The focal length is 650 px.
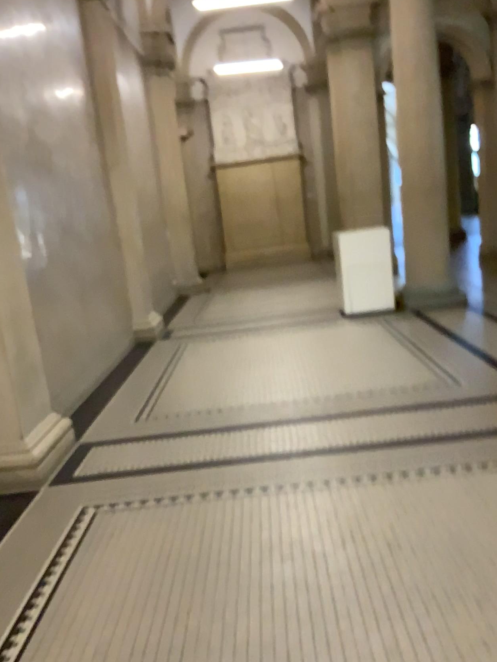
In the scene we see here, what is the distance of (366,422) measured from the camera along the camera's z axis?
4180 mm

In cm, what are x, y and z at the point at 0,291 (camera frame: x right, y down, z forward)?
(-141, -23, 367)

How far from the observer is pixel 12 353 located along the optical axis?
3.75m

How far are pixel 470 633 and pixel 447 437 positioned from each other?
1776 mm

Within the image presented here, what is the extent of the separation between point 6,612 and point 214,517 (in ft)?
3.33

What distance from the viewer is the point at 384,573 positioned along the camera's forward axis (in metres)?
2.45

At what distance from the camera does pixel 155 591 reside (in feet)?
8.27

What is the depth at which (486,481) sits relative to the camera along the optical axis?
123 inches

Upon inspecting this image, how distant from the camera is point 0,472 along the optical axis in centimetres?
360

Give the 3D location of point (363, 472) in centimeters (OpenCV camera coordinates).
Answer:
(61, 75, 339)

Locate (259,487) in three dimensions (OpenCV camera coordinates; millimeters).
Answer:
(57, 824, 3368)

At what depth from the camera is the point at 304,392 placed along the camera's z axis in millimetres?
4929

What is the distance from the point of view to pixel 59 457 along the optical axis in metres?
4.16

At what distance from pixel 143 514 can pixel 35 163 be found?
2.99m

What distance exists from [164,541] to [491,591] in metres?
1.41

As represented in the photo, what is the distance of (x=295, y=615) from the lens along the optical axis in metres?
2.26
